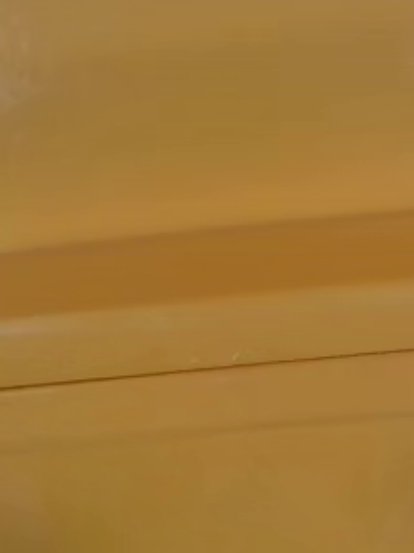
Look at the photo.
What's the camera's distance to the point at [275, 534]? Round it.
0.24 m
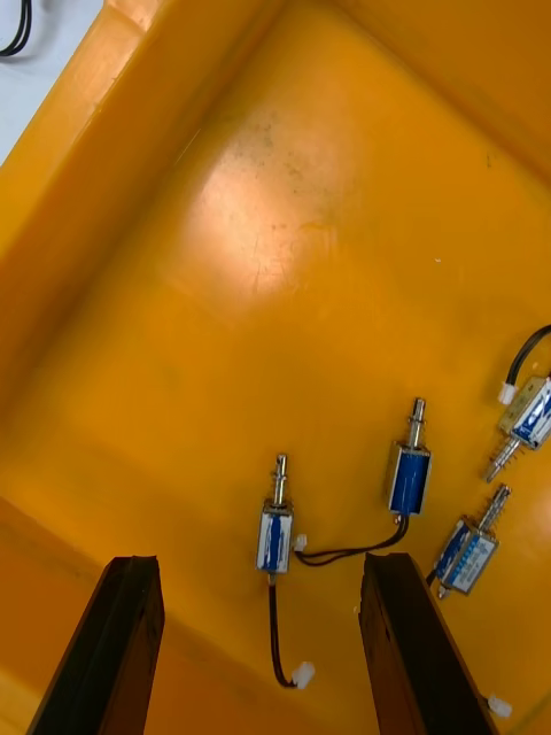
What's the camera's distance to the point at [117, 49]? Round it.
0.13 m
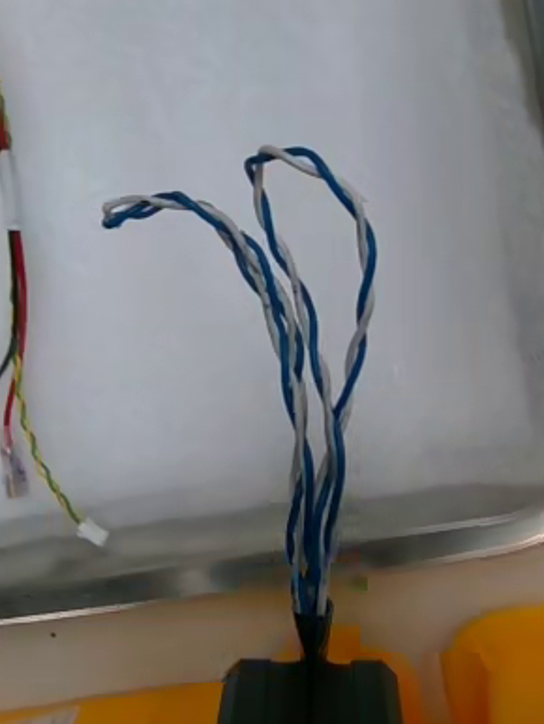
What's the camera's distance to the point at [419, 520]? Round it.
0.21 m
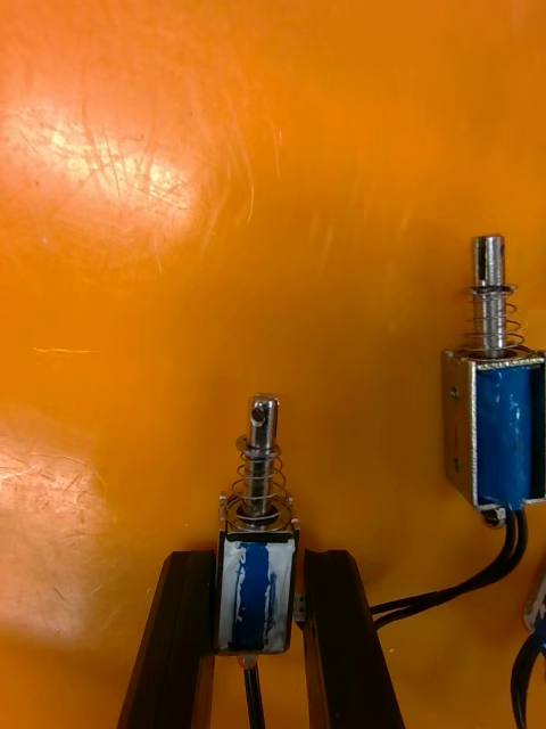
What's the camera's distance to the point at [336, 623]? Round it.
0.08 m
